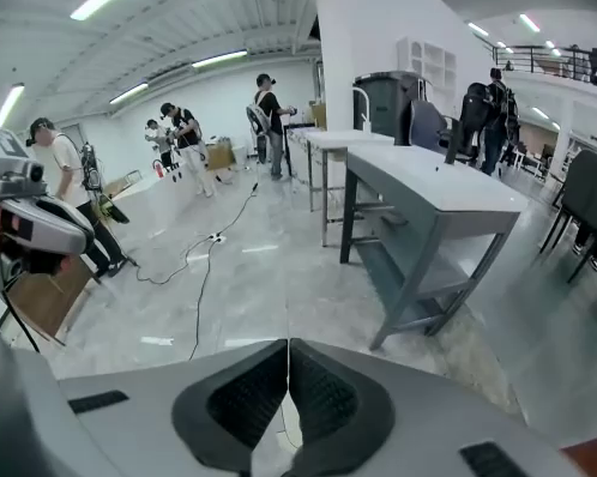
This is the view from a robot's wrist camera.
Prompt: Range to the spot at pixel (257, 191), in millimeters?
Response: I'd say 2650 millimeters.

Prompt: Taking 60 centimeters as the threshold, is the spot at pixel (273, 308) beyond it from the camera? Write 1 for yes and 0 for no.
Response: 1

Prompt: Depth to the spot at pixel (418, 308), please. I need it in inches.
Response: Roughly 29.2 inches from the viewpoint.

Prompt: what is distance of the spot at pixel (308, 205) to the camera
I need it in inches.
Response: About 82.1 inches from the camera.

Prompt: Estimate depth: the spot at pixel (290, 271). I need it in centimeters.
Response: Depth: 126.7 centimeters.

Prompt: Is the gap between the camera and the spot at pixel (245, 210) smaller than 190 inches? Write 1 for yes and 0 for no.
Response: 1

